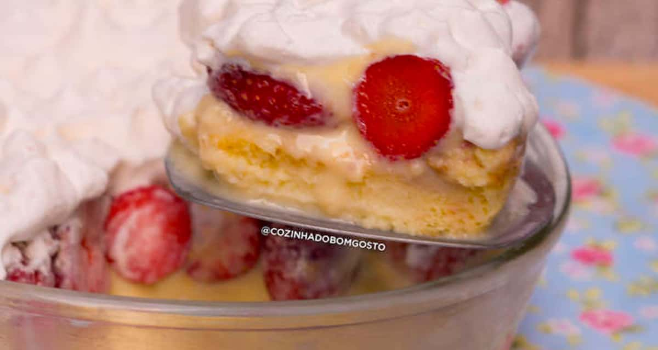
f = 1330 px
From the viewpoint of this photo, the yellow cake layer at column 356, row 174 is 0.36 m away.
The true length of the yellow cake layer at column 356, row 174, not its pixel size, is 0.09 m.
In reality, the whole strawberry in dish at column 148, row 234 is 0.03 m wide.
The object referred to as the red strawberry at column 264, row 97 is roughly 0.03 m long.
